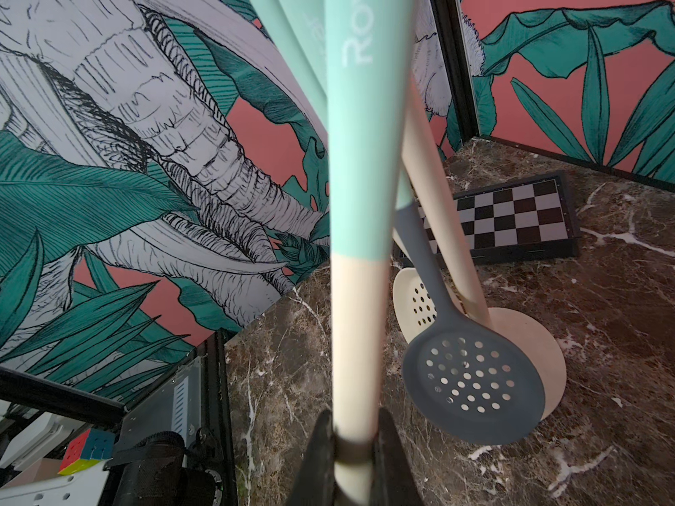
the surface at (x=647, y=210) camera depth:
35.1 cm
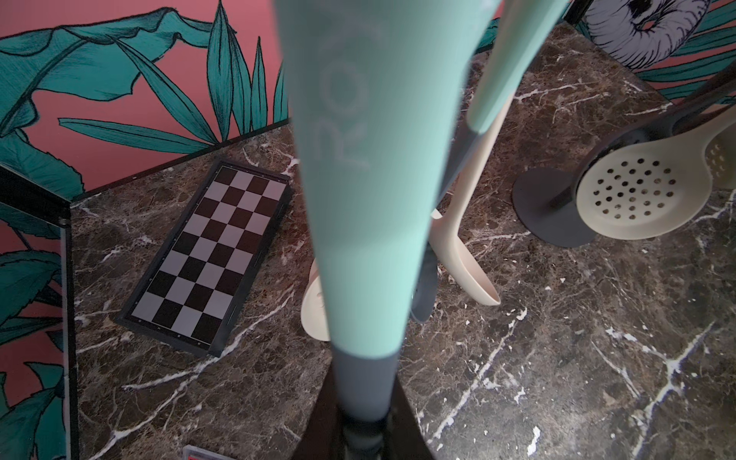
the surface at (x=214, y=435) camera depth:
29.8 cm
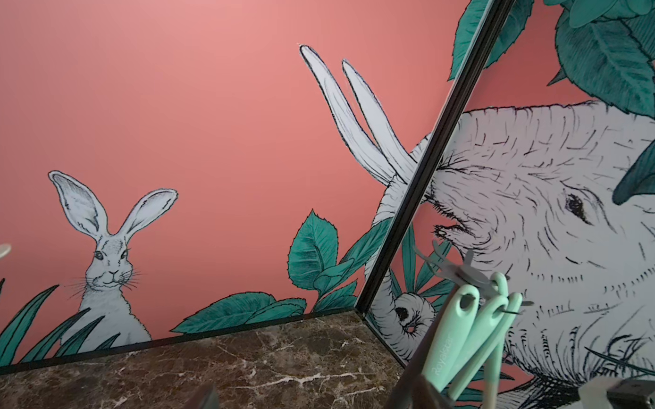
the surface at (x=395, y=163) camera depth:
81.1 cm
